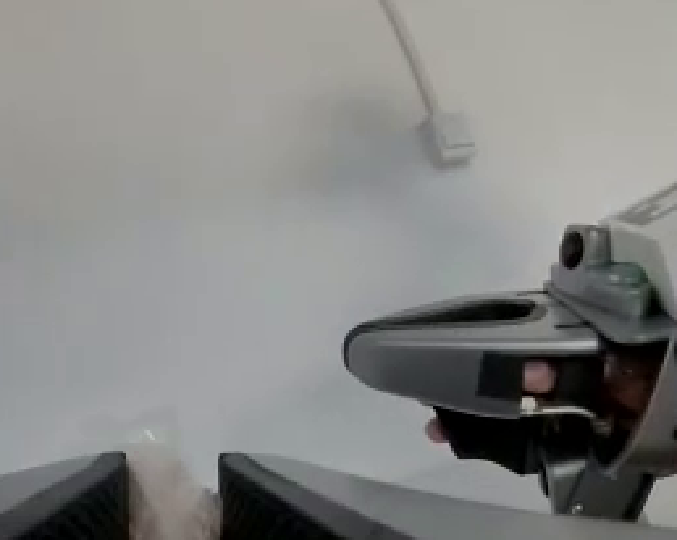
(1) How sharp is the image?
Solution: The image is rather soft and blurry, with little fine detail.
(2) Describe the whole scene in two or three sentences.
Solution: A plain, pale surface fills most of the view, with a white cable ending in a small boxy piece near the top. On the right is a grey and black gripper-like device, with bits of a person's fingers visible through its gaps. Two dark-tipped grey jaws reach in along the bottom edge, with a blurry pale item between them.
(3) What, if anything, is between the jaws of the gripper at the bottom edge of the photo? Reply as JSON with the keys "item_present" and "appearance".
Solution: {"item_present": true, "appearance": "blurry, pale pinkish, partly translucent item"}
(4) depth of the spot at pixel (452, 365)
(in inches)
Solution: about 7.0 inches
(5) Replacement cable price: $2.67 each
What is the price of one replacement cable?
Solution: $2.67 each
(6) Find the distance between the spot @ (450, 140) and the camera. (in inches)
Solution: about 28.5 inches
